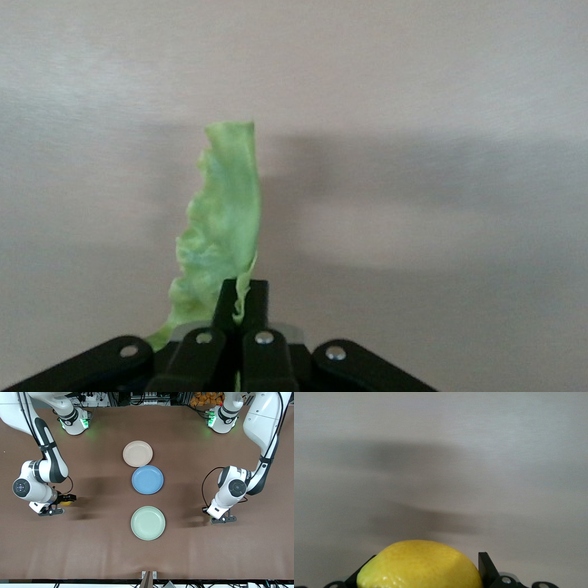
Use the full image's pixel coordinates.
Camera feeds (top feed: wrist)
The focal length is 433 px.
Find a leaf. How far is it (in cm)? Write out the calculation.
Pixel: (225, 218)
Opposite edges: (184, 230), (256, 251)
Span in pixels = √((256 - 184)² + (251 - 230)²) = 75 px
True span ≈ 2.8 cm
Distance from the camera = focal length × true span / span in pixels = 433 × 2.8 / 75 = 16.2 cm
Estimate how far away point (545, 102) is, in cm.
19.5
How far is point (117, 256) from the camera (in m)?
0.196
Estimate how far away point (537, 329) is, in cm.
19.9
